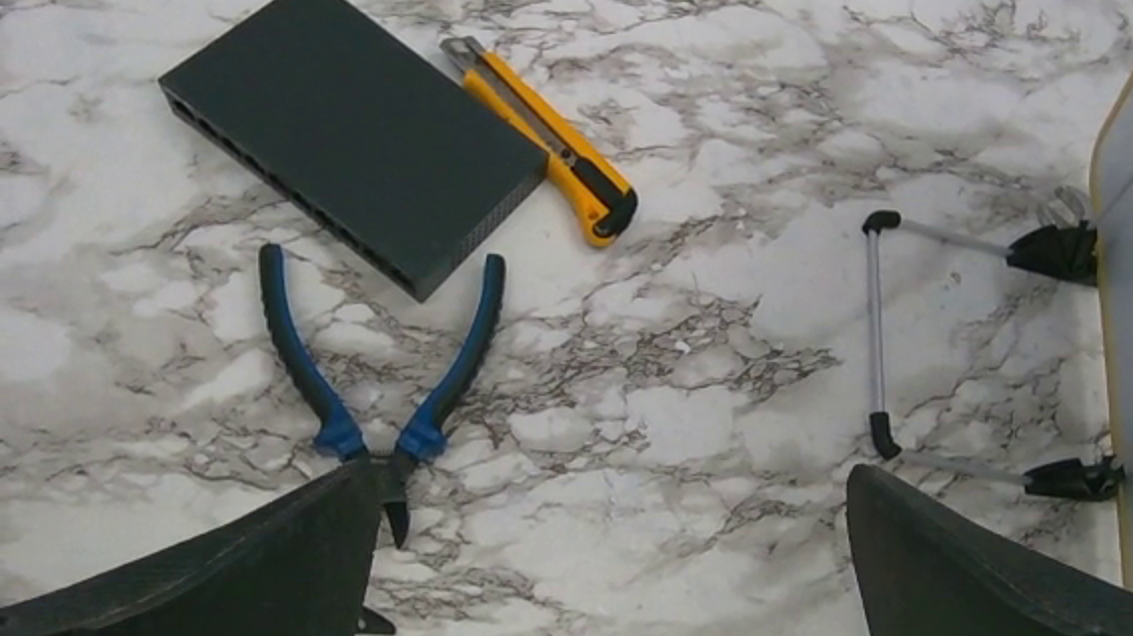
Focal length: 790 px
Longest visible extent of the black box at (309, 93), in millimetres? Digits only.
161

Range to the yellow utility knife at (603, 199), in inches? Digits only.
16.2

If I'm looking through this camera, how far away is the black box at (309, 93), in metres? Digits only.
0.384

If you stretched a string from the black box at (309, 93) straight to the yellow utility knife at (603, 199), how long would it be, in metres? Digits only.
0.154

